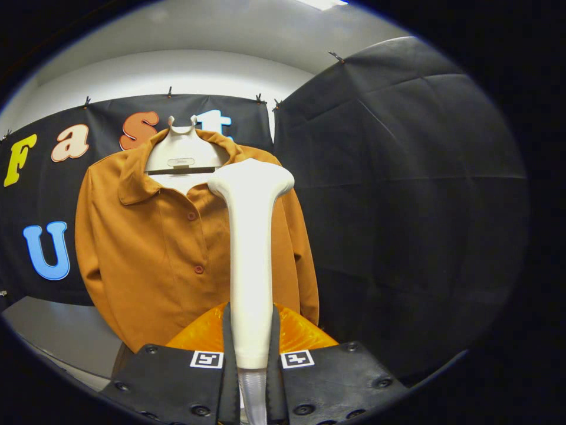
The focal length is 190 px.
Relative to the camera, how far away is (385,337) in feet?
1.584

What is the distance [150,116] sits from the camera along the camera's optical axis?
69.9 cm

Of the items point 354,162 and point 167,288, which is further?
point 354,162

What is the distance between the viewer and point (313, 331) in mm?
87

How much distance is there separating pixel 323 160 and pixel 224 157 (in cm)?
57.6

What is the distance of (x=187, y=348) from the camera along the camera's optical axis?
60 mm

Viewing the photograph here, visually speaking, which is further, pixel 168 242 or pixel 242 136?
pixel 242 136

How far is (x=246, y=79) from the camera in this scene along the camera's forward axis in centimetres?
110.9

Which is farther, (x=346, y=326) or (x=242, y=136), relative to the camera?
(x=242, y=136)

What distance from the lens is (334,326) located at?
69.7 cm

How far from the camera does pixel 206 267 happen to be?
0.281 metres

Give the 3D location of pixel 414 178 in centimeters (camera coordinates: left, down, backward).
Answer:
(-39.3, -11.6, -46.3)

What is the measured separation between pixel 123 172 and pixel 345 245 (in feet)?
2.383

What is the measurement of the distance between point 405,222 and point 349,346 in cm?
56.2

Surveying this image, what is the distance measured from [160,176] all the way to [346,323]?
849 millimetres

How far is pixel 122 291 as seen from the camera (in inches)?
7.87

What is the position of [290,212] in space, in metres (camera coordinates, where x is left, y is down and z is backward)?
(-0.015, -0.001, -0.385)
